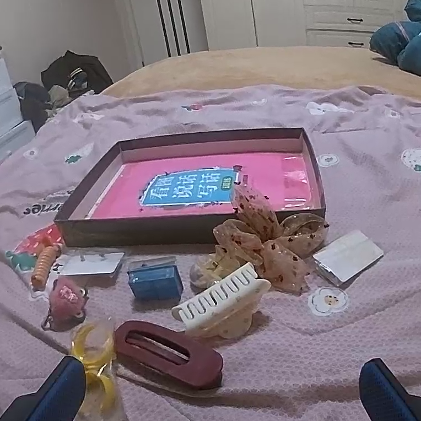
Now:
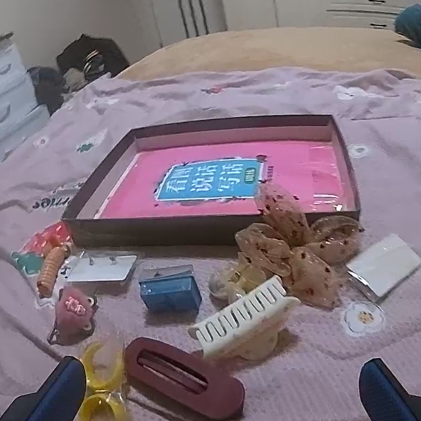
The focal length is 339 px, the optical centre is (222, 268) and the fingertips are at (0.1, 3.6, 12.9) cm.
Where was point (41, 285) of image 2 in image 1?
[35, 279]
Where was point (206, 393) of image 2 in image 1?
[189, 364]
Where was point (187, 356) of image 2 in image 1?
[171, 332]
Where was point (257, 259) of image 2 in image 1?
[232, 249]
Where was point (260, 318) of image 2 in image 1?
[235, 297]
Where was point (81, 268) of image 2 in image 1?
[72, 264]
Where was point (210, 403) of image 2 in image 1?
[192, 372]
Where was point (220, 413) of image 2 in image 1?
[201, 381]
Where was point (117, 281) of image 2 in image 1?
[107, 273]
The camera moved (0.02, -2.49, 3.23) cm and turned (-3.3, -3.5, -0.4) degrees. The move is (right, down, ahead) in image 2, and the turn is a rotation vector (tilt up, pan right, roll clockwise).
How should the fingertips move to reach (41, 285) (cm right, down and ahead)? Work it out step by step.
Match in image 1: (35, 279)
Lens distortion: large, but it mostly cancels out here
With the camera's turn undone = (35, 279) rotated by (3.3, 3.5, 0.4) degrees = (61, 258)
Disparity in y = 258 - 285 = -27 px
Pixels from centre = 258 - 268 = -10 px
Depth = (focal length · move down - pixels from centre · move ahead) / disparity = (339 · (-2.49) - (-10) · 3.23) / (-27) = (-844.11 - (-32.3)) / (-27) = -811.81 / (-27) = 30.1 cm
Right of the camera ≈ -17.9 cm
Down from the camera ≈ 1.7 cm
Offset = (right, down, depth) - fingertips = (-17.9, 1.7, 30.1) - (0.1, 3.6, 12.9) = (-18.0, -1.9, 17.2) cm
Between the fingers? no
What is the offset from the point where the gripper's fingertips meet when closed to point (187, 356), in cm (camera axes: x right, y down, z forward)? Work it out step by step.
Match in image 1: (171, 332)
Lens distortion: small
With the camera's turn undone = (171, 332) rotated by (3.3, 3.5, 0.4) degrees = (192, 311)
Disparity in y = 311 - 356 = -45 px
Pixels from centre = 311 - 268 = 43 px
Depth = (focal length · move down - pixels from centre · move ahead) / disparity = (339 · (-2.49) - 43 · 3.23) / (-45) = (-844.11 - 138.89) / (-45) = -983 / (-45) = 21.8 cm
Right of the camera = (x - centre x) · depth / focal length = (187 - 222) · 21.8 / 339 = -2.3 cm
Down from the camera = (y - centre y) · depth / focal length = (356 - 268) · 21.8 / 339 = 5.7 cm
Offset = (right, down, depth) - fingertips = (-2.3, 5.7, 21.8) - (0.1, 3.6, 12.9) = (-2.4, 2.1, 8.9) cm
Between the fingers? no
